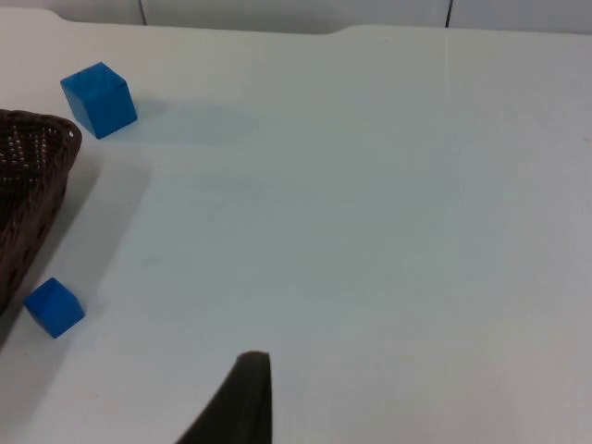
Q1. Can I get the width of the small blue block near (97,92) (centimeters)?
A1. The small blue block near (97,92): about 6.5 centimeters.

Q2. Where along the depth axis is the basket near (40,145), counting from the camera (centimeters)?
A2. Depth: 52.1 centimeters.

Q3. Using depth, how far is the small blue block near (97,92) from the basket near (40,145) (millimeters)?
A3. Straight line: 86 millimeters.

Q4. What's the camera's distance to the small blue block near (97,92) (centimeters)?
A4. The camera is 57.0 centimeters from the small blue block near (97,92).

